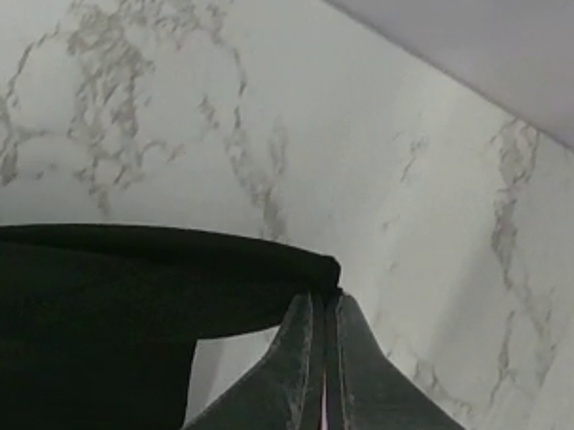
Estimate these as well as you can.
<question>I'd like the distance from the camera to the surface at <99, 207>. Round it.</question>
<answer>25 centimeters</answer>
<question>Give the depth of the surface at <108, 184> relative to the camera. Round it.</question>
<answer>26 centimeters</answer>
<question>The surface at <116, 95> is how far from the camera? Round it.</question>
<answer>26 centimeters</answer>
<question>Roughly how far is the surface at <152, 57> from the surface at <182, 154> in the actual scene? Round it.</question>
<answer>4 centimeters</answer>
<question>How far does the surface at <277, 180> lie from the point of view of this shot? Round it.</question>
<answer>27 centimeters</answer>
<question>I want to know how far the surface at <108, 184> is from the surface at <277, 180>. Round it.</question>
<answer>6 centimeters</answer>
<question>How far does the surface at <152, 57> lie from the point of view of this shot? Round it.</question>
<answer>26 centimeters</answer>
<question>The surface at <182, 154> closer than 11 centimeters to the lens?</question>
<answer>no</answer>
